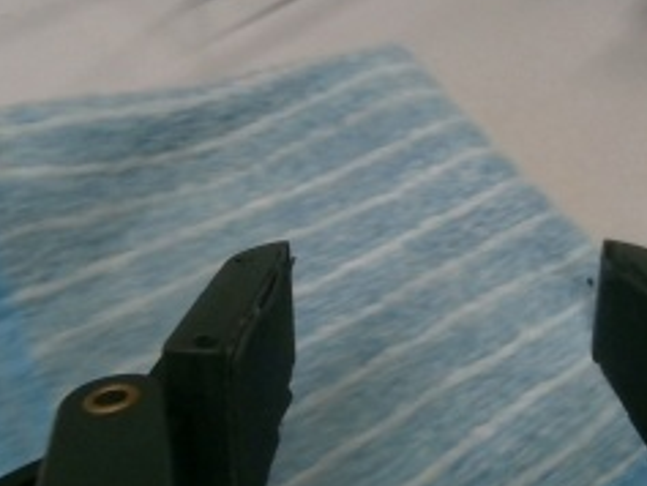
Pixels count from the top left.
More than 100 mm between the camera and the spot at pixel x=631, y=140?
yes
How far away from the viewer does the spot at pixel x=137, y=6 sit?
around 238 mm
How far from the camera would you say the spot at pixel x=39, y=233 is?
around 181 mm
Which is at a greater distance from the camera, the spot at pixel x=156, y=197 or the spot at pixel x=181, y=61?
the spot at pixel x=181, y=61
The spot at pixel x=25, y=113 is how far from the camera?
around 206 mm
